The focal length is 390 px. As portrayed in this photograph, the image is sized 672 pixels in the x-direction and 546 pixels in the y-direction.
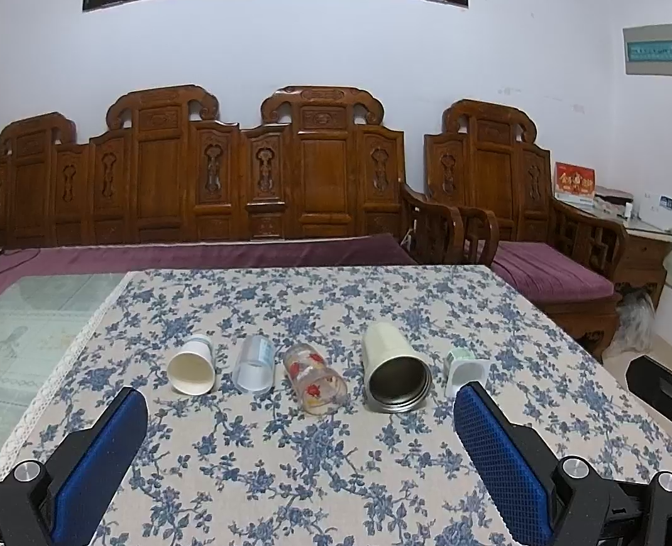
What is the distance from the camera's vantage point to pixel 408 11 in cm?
145.5

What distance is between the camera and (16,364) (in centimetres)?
51.1

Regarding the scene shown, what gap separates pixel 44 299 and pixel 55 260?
0.672 metres

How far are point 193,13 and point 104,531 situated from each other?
180.8 centimetres

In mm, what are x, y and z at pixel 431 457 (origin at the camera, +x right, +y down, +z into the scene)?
(122, 226, 431)

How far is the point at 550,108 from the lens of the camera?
166.7cm

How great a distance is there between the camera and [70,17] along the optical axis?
3.979ft

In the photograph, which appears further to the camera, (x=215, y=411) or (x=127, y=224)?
(x=127, y=224)

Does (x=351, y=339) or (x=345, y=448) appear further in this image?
(x=351, y=339)

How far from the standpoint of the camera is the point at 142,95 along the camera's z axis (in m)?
1.410

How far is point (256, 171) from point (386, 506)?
1.429 meters

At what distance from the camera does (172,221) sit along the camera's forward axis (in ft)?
5.014

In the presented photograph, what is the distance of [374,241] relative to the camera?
5.129 feet

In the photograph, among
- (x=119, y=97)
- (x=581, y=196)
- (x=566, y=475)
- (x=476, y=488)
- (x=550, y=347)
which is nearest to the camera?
(x=566, y=475)

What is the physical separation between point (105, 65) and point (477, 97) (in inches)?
68.60

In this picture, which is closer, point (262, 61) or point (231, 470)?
point (231, 470)

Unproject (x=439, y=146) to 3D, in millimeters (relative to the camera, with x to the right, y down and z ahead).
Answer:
(474, -570, 1648)

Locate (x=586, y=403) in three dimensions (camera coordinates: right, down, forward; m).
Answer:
(0.416, 0.207, 0.511)

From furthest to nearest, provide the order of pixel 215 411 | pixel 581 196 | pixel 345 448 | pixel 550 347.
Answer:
1. pixel 581 196
2. pixel 550 347
3. pixel 215 411
4. pixel 345 448

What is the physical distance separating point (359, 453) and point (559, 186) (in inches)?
72.82

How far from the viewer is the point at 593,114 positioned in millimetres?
1696

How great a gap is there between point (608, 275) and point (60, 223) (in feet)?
7.929

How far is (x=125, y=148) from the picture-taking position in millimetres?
1455
